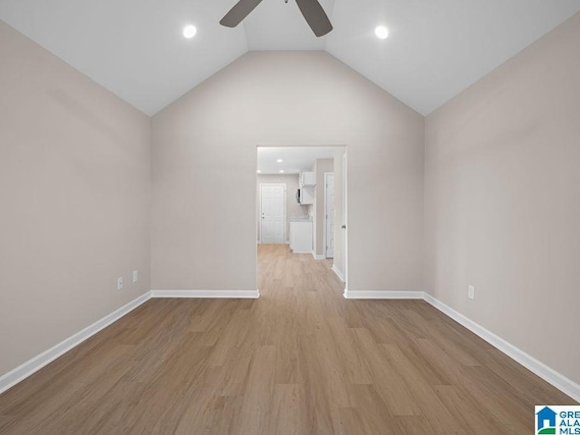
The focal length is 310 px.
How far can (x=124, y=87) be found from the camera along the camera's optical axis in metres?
3.24

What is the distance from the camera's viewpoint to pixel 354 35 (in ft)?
11.2

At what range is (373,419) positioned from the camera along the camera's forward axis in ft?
5.65

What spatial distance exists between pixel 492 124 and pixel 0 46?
3714 millimetres

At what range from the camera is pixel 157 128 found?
402cm

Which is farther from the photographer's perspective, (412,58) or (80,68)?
(412,58)

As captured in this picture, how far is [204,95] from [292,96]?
114cm

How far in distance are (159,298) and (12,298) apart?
6.63ft

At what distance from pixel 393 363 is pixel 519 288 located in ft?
3.69

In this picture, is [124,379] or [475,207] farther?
[475,207]

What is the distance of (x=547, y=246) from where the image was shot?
84.7 inches

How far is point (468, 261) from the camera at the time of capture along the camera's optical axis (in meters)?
3.09

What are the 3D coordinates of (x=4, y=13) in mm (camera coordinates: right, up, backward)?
(-1824, 1302, -1951)

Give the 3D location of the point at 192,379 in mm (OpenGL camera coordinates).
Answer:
(-672, -1110, -2113)

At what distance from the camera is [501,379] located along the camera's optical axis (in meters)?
2.13

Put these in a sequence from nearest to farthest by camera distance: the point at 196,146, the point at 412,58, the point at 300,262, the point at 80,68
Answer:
the point at 80,68, the point at 412,58, the point at 196,146, the point at 300,262

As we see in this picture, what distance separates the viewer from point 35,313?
7.31 feet

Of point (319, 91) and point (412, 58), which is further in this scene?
point (319, 91)

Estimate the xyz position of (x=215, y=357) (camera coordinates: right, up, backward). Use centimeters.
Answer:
(-59, -110, -244)

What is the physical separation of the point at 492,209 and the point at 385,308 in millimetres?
1627

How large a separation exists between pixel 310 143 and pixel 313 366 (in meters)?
2.69

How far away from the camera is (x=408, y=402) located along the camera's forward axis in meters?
1.87

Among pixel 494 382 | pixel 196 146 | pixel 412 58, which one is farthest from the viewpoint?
pixel 196 146
